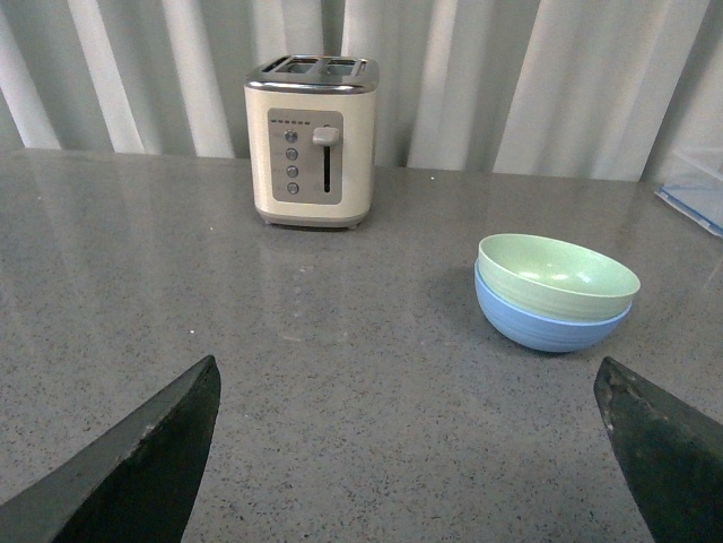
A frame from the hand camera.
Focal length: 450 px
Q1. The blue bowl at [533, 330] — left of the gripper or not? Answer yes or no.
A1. No.

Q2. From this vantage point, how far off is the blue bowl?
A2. 36.3 centimetres.

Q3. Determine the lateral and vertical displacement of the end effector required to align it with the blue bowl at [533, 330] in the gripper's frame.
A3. 13.1 centimetres right, 14.9 centimetres down.

